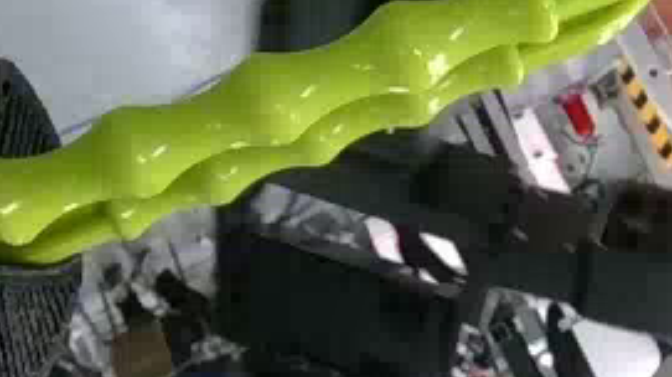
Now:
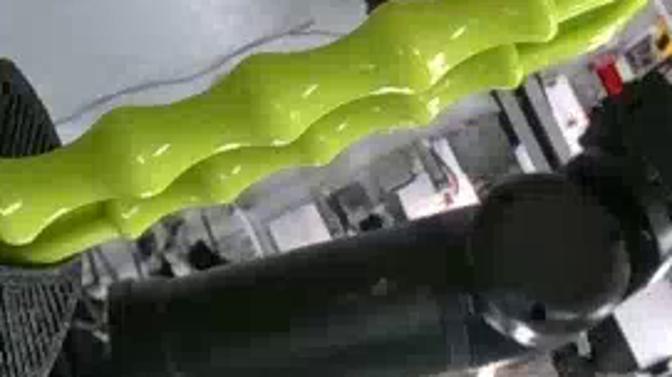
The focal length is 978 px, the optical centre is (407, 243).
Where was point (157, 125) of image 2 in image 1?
moved
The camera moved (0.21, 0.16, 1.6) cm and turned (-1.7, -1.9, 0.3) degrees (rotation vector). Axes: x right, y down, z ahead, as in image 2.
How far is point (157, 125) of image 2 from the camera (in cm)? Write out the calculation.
In image 1: it moved, so can't triangulate
Depth ≈ 15.5 cm
